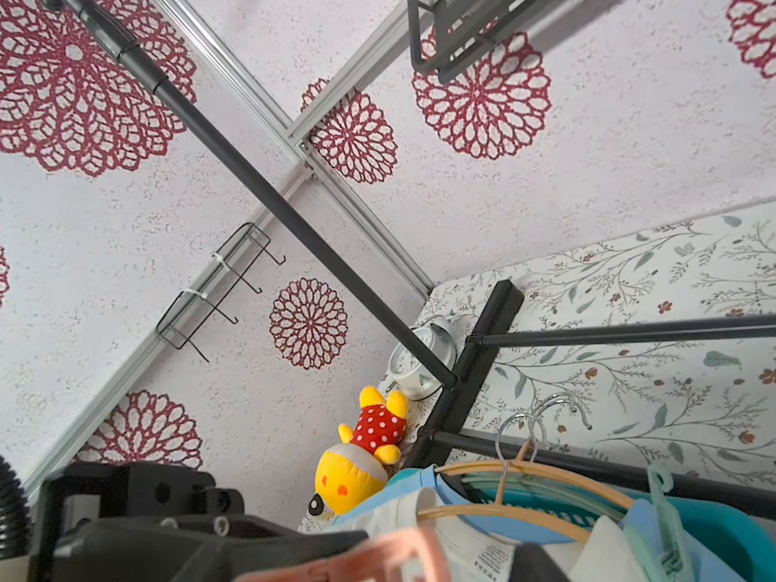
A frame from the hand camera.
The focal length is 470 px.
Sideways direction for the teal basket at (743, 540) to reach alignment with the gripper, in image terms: left.
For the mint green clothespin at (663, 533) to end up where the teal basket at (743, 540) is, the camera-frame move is 5.2 centimetres right, 0.9 centimetres down and 1.1 centimetres forward.
